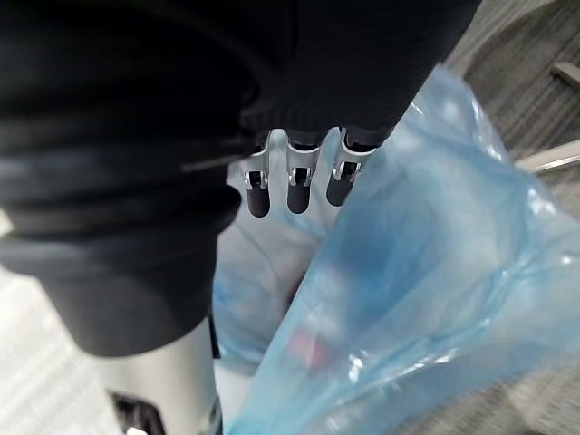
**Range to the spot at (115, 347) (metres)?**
Approx. 0.062 metres.

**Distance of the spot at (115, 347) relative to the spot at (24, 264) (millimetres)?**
Approx. 26 millimetres.

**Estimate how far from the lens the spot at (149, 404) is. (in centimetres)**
Approx. 7.1 centimetres.

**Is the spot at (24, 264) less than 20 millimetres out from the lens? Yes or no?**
No.

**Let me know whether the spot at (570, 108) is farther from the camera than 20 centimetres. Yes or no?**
Yes.

